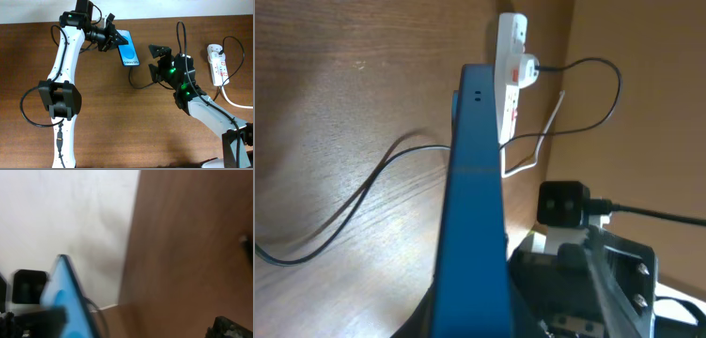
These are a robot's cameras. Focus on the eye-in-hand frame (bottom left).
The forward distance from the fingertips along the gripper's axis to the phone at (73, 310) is 0.07 m.
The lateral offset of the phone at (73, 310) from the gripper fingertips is 0.04 m left.
